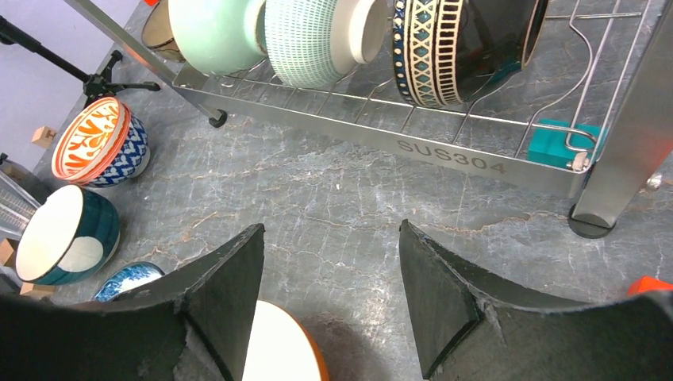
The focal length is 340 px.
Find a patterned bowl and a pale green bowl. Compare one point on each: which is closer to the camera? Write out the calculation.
Patterned bowl: at (68, 242), depth ≈ 35.8 cm
Pale green bowl: at (216, 25), depth ≈ 28.5 cm
Compare the depths: 28.5 < 35.8
Closer to the camera: pale green bowl
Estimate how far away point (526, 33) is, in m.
0.168
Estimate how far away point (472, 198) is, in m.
0.245
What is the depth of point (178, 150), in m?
0.435
